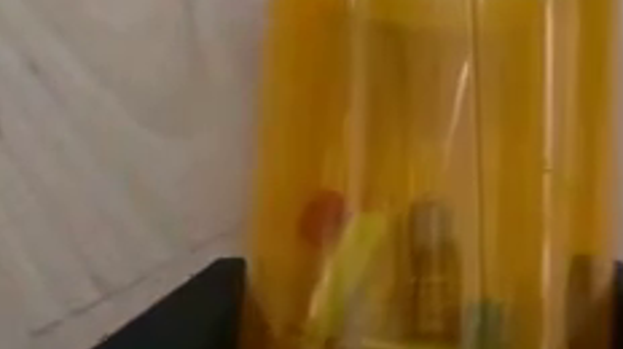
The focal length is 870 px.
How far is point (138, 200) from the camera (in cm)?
11.4
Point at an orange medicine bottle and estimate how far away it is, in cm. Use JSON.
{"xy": [433, 138], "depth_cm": 8.5}
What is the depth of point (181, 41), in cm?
12.3
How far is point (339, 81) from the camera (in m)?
0.089
